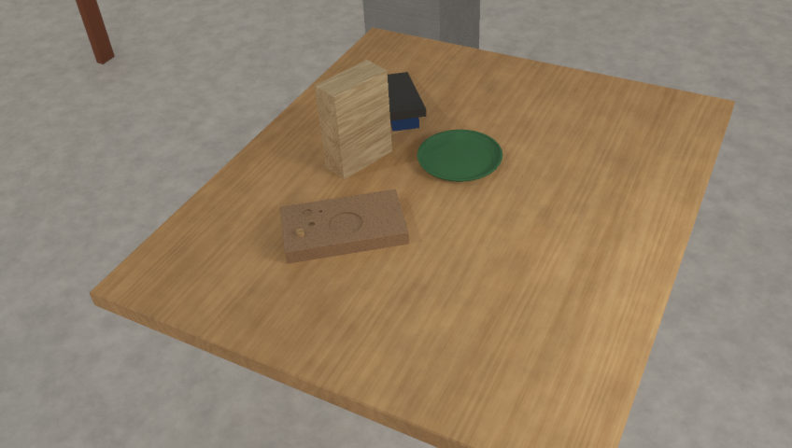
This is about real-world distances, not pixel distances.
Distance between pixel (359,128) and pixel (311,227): 187 mm
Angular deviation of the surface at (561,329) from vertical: 90°
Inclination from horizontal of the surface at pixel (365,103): 90°
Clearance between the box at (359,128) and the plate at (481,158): 45 mm
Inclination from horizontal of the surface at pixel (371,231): 0°
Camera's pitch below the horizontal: 42°
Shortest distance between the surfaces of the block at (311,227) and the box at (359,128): 70 mm
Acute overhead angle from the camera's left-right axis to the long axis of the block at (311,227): 11°
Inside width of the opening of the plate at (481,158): 132 mm
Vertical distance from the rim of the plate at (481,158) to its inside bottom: 10 mm
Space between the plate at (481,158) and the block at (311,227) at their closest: 71 mm
